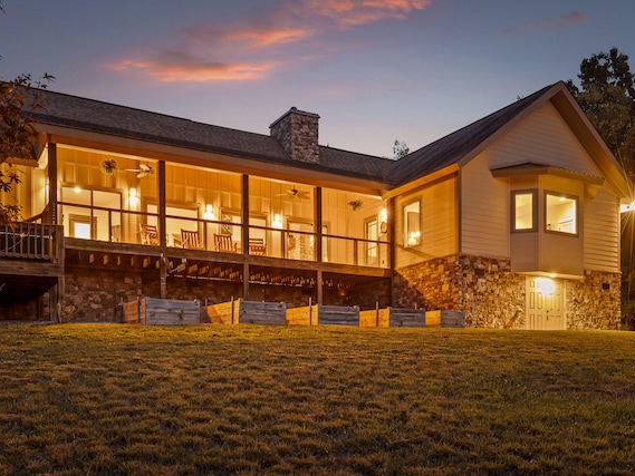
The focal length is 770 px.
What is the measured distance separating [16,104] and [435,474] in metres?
5.39

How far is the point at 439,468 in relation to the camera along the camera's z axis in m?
7.79

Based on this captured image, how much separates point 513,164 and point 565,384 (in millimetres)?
12139

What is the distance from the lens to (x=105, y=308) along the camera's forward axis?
801 inches

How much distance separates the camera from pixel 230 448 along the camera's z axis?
798 centimetres

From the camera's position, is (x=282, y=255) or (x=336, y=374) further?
(x=282, y=255)

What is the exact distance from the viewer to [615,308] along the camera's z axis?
23.8m

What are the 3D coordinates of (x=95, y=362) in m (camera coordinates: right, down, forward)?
(-3.25, 1.83, 11.24)

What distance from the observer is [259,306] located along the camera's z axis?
17.1 metres

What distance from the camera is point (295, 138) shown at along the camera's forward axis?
25697 mm

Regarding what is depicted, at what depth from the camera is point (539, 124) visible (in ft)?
77.0

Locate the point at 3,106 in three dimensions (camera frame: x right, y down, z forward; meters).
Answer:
(-2.90, -1.22, 7.11)

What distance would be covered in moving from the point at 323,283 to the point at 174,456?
56.3 feet

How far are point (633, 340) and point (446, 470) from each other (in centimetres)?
1108

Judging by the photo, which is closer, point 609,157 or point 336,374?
point 336,374

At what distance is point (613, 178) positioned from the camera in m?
24.6

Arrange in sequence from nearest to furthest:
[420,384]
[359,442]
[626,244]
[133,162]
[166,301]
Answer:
[359,442] → [420,384] → [166,301] → [133,162] → [626,244]

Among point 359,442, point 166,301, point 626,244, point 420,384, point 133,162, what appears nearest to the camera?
point 359,442

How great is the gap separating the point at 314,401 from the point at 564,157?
54.6 feet

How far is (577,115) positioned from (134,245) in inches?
541

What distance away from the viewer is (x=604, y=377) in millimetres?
12019

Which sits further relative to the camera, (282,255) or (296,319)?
(282,255)

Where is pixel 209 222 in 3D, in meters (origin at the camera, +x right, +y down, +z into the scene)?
(-3.07, -0.44, 21.88)
